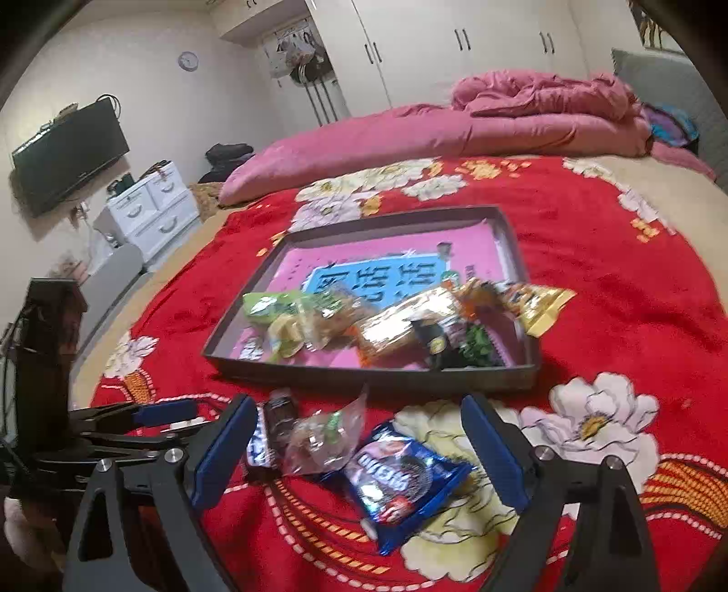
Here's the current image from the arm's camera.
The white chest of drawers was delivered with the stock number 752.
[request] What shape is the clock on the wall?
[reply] The wall clock is round.
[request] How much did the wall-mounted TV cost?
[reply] Can't tell from the photo.
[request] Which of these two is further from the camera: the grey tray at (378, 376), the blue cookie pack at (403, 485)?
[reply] grey tray
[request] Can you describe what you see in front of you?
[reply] I see a bedroom with a bed covered in a red floral spread and a rolled-up pink quilt towards the back. A shallow box holding several wrapped items sits on the bed, with more packets in front of it near my gripper. Behind are white cupboards, a white chest of drawers and a screen on the wall.
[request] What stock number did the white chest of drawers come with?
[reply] Stock number 752.
